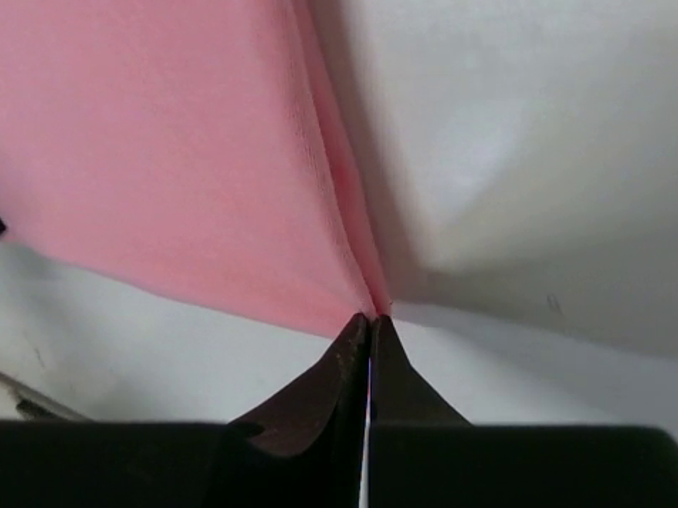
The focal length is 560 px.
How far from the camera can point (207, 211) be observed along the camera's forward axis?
0.18 metres

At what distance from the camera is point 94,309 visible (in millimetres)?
313

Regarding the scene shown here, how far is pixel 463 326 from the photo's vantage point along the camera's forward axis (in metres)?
0.15

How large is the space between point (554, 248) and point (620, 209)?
18mm

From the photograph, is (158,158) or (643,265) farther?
(158,158)

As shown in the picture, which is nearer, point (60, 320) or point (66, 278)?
point (66, 278)

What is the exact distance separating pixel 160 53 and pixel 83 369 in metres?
0.30

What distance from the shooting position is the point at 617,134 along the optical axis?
97mm

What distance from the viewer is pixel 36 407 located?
0.55m

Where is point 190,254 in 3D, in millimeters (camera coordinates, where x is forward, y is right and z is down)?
(209, -54, 0)

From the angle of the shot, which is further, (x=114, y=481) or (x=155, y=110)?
(x=155, y=110)

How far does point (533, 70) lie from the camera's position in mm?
100

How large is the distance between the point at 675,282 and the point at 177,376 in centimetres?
24.9

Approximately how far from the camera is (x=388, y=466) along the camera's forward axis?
0.106ft

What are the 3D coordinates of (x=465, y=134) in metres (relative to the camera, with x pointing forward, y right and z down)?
(0.116, 0.027, -0.025)

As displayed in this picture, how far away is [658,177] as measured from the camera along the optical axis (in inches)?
3.78

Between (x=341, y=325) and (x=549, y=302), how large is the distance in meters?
0.07
